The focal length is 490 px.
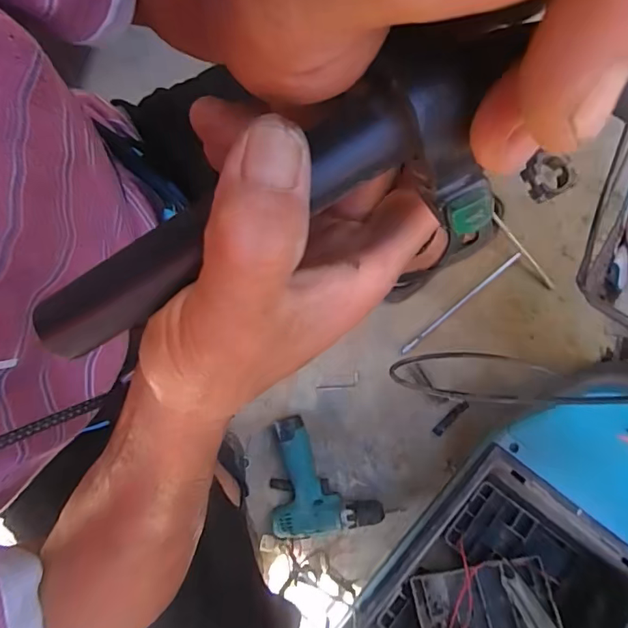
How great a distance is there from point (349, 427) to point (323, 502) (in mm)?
132

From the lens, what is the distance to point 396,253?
0.169m

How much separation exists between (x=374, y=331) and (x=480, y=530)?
1.201ft

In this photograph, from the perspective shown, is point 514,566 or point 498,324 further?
point 498,324

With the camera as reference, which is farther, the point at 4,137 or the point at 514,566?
the point at 514,566

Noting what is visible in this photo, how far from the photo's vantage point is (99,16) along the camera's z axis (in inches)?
10.59

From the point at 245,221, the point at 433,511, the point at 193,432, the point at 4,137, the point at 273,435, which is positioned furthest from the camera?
the point at 273,435

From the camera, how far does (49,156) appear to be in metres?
0.241

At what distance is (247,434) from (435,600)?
404mm

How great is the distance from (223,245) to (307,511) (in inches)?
29.17

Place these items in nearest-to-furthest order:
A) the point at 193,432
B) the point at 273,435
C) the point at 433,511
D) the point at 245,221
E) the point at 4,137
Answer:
1. the point at 245,221
2. the point at 193,432
3. the point at 4,137
4. the point at 433,511
5. the point at 273,435

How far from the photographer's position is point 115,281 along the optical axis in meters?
0.147

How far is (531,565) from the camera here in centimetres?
70.9

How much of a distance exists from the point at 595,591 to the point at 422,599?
0.244 meters

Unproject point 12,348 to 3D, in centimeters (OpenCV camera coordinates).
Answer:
(-15.5, 1.8, 25.0)

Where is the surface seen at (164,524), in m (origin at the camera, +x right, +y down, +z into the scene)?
(-0.071, 0.100, 0.230)

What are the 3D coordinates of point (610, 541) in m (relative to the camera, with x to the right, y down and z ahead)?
(0.388, 0.298, 0.636)

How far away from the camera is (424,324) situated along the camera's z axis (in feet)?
2.858

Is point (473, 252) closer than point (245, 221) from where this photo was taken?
No

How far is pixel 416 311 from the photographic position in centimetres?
88.3

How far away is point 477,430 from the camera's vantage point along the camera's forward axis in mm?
826

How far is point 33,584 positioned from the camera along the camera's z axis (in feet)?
0.906

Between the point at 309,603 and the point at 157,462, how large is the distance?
675 millimetres
